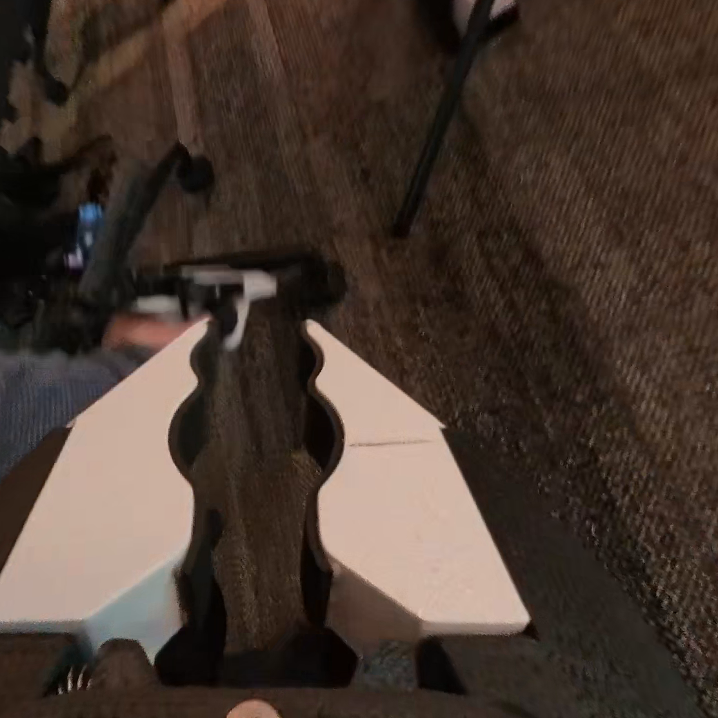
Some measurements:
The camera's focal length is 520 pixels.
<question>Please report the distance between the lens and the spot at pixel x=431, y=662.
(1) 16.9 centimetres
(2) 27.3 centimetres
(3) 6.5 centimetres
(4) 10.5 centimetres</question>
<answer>3</answer>
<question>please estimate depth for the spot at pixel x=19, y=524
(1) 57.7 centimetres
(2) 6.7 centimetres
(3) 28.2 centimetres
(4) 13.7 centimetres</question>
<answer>2</answer>
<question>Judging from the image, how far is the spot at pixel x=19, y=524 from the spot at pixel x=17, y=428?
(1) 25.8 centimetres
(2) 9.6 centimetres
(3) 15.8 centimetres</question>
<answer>1</answer>
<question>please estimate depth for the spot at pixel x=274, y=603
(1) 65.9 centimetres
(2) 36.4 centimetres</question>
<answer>1</answer>
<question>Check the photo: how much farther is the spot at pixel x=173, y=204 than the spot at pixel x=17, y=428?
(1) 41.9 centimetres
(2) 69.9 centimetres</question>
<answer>2</answer>
